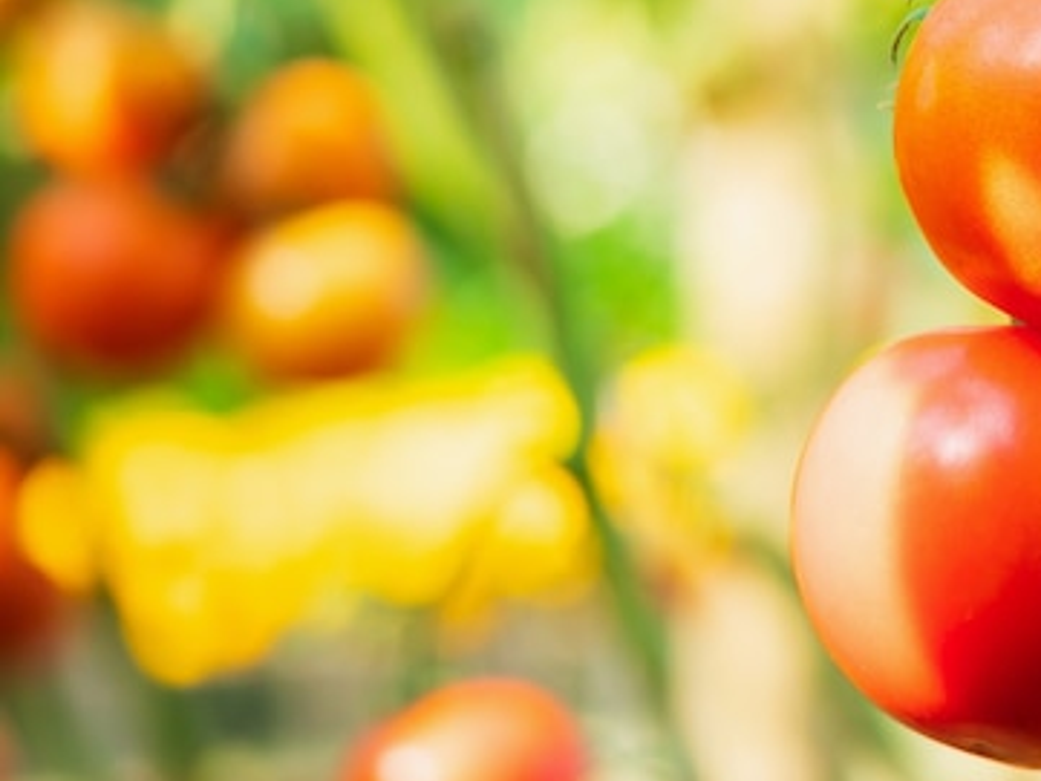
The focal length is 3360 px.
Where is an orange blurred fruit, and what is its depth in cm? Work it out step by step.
Pixel: (327, 292)
Edges: (226, 335), (422, 246)
Size in the image = sqrt((422 - 226)^2 + (335 - 246)^2) = 215 px
Actual size ≈ 6.2 cm
Distance from the camera = focal length * actual size / size in the image = 3360 * 6.2 / 215 = 96.9 cm
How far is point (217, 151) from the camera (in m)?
0.976
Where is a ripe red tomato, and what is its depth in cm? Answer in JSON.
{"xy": [1033, 540], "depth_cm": 47.8}
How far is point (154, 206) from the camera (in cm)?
94.9
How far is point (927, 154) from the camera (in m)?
0.483
